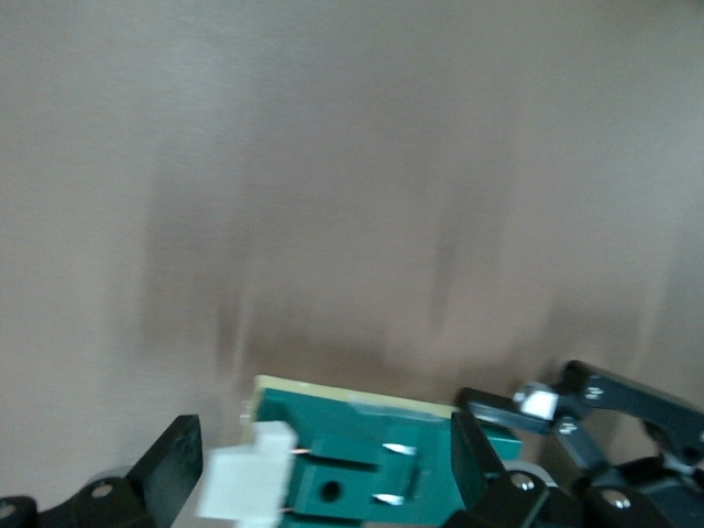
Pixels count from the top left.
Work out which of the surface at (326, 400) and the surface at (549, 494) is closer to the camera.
the surface at (549, 494)
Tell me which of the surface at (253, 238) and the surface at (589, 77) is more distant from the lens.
the surface at (589, 77)
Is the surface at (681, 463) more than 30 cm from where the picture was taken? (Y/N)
N
